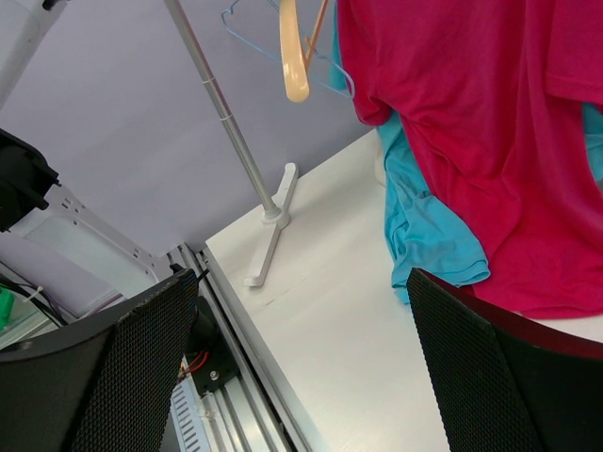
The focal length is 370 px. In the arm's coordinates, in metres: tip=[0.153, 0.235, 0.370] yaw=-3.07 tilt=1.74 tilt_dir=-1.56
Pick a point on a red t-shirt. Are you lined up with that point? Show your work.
Red t-shirt: pixel (486, 79)
Going straight down, the gripper lands: below the picture
Gap right in the picture: about 0.203 m
Gap up in the picture: about 0.377 m
Picture right, in the arm's axes = (cos(yaw), sin(yaw)) = (cos(-3.07), sin(-3.07)) = (-0.997, -0.072)
Picture up, in the arm's axes = (-sin(yaw), cos(yaw)) = (0.072, -0.997)
Move = gap right * picture right + gap up * picture up = 0.203 * (-0.997, -0.072) + 0.377 * (0.072, -0.997) = (-0.175, -0.390) m
Target = tip + move = (0.153, 0.235) + (-0.175, -0.390) = (-0.022, -0.155) m
Distance to move = sqrt((-0.175)^2 + (-0.390)^2) = 0.427 m
Lined up (within 0.02 m)? 0.427 >= 0.02, so no
